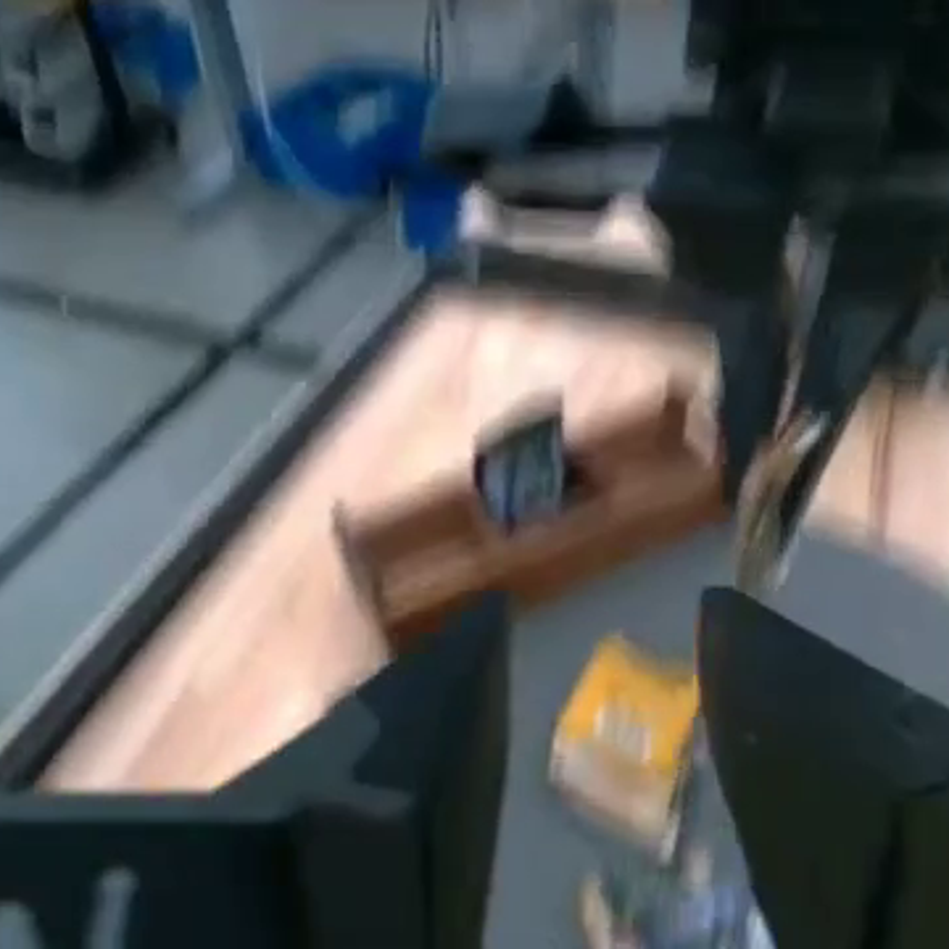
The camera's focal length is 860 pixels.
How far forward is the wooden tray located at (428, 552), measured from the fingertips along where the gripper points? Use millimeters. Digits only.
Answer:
387
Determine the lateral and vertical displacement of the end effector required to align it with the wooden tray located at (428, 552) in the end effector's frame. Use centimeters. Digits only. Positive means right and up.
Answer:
-7.5, -16.6
